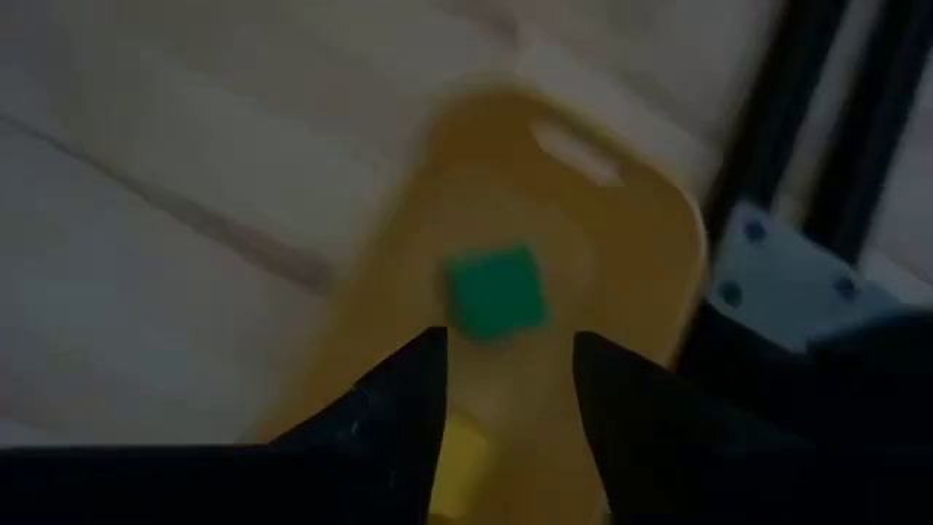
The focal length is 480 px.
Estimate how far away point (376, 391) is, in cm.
7.3
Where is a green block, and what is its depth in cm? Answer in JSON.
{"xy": [496, 292], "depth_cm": 17.6}
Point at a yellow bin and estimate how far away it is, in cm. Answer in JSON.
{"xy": [613, 219], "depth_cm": 18.5}
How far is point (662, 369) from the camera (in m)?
0.082
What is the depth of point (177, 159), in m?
0.180
